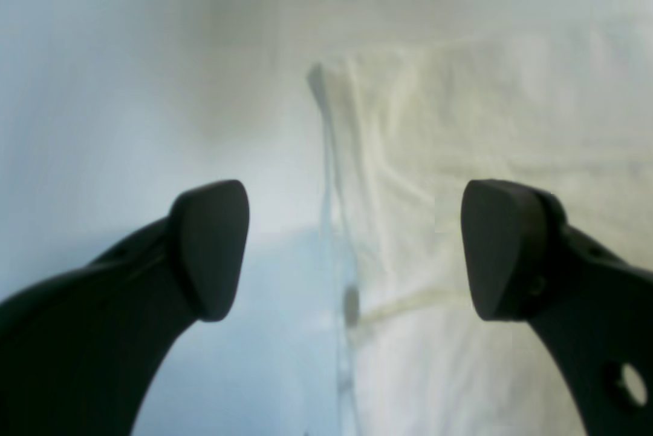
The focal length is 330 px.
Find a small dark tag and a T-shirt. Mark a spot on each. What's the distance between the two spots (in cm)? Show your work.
Small dark tag: pixel (350, 305), depth: about 16.3 cm
T-shirt: pixel (514, 120), depth: about 17.9 cm
Offset in the image plane: about 13.1 cm
Depth offset = 17.9 - 16.3 = 1.6 cm
Distance = sqrt(offset in the image plane^2 + depth offset^2) = sqrt(13.1^2 + 1.6^2) = 13.2 cm
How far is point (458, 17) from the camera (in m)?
0.188
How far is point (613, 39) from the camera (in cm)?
18.6
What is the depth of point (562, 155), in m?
0.176
